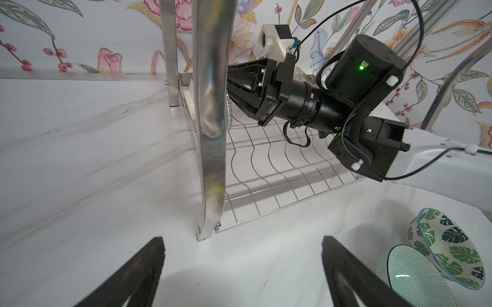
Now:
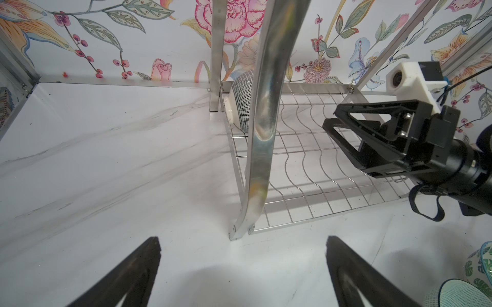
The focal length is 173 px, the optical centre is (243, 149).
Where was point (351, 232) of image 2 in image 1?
[316, 215]
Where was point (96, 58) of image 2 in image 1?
[20, 47]
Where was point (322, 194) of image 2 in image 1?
[287, 183]
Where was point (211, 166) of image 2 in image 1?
[173, 166]
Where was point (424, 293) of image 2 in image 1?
[376, 260]
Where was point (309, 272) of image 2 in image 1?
[279, 260]
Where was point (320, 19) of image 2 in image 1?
[279, 8]
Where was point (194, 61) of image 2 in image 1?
[148, 51]
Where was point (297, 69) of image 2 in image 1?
hidden
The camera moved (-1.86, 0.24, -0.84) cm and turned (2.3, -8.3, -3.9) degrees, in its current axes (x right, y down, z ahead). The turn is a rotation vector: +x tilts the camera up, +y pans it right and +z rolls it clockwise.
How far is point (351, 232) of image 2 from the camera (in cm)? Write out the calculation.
In image 1: (316, 215)
Lens distortion: small
Corrected for the turn = (316, 215) rotated by (-2.3, 8.3, 3.9) degrees = (344, 235)
Parallax in x = 344 − 351 = -7 px, too small to triangulate
Depth by eye ≈ 31.5 cm
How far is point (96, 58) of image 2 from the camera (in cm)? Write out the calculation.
In image 1: (20, 47)
Lens distortion: small, but non-square pixels can throw off triangulation
Depth by eye ≈ 39.3 cm
